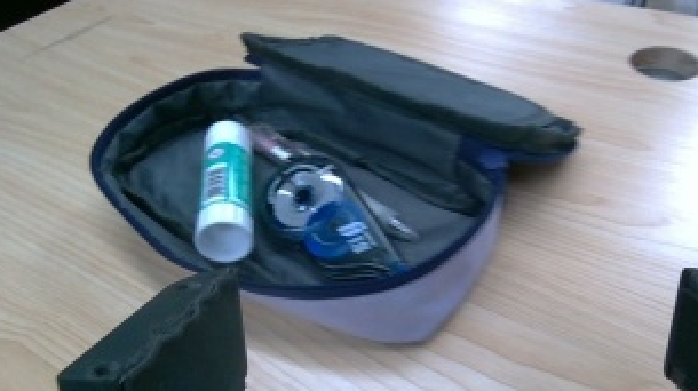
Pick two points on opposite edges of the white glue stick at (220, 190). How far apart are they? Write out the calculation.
Physical size ~ 2.3 cm
Endpoints: (200, 190), (250, 190)
Size in the image = 250 - 200 = 50 px
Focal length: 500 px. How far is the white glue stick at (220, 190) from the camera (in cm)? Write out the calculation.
Depth = focal length * physical size / size in the image = 500 * 2.3 / 50 = 23.0 cm
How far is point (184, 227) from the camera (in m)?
0.244
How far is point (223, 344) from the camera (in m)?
0.084
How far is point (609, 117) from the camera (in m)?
0.316
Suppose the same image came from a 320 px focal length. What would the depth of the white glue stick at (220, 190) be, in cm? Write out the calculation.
Depth = focal length * physical size / size in the image = 320 * 2.3 / 50 = 14.7 cm
